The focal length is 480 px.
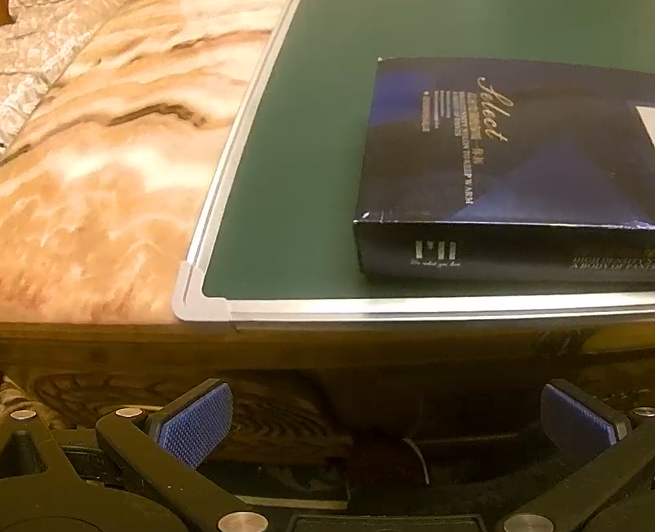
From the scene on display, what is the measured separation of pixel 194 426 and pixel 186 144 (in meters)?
0.38

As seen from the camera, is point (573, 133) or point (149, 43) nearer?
point (573, 133)

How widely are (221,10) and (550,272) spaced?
61.1 centimetres

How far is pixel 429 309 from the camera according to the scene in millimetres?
288

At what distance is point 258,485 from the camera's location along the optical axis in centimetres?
70.9

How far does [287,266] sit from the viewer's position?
327 mm

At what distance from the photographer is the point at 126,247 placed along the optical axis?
381 millimetres

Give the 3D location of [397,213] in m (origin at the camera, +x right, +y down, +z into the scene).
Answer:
(0.037, -0.029, 0.258)

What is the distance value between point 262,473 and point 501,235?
61.8 cm

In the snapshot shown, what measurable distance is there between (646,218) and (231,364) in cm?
31.0

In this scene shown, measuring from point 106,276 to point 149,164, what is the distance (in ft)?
0.42

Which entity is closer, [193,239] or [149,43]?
[193,239]

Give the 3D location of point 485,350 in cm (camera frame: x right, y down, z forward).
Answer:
(10.9, 5.9, 32.0)

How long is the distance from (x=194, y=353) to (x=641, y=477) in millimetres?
331

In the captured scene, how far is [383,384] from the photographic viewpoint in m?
0.49

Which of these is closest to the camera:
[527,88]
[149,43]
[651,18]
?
[527,88]

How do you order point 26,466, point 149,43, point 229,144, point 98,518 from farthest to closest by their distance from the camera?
point 149,43
point 229,144
point 26,466
point 98,518

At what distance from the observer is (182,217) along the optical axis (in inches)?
15.35

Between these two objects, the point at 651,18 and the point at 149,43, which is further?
the point at 149,43

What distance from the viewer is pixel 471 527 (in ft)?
0.19

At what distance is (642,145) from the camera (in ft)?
0.85

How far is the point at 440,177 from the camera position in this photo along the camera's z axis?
26.8 cm

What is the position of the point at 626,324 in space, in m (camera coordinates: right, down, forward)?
(0.192, 0.038, 0.269)
